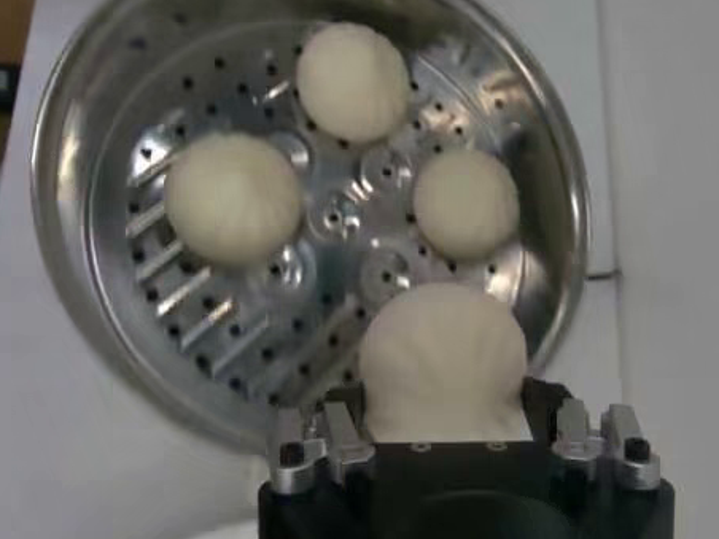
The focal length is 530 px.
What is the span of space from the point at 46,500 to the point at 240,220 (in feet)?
0.924

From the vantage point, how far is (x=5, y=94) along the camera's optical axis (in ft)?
3.826

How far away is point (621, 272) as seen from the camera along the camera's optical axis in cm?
55.1

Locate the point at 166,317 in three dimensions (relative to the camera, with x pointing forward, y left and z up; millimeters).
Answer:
(317, 109, -27)

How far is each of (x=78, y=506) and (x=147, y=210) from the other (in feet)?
0.812

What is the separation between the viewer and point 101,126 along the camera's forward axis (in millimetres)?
313

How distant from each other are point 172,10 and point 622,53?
0.506 meters

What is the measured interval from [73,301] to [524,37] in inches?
20.94

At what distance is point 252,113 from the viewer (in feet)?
1.155

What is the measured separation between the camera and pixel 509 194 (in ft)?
1.115

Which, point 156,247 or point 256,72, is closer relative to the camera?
point 156,247

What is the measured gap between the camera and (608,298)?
0.547m

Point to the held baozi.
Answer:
(441, 358)

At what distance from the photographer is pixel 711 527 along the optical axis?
1.398ft

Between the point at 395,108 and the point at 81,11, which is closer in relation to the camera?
the point at 395,108

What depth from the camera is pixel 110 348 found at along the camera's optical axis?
264 mm

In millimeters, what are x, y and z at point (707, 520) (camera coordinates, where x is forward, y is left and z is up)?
(430, -307, -223)

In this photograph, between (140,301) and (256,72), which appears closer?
(140,301)
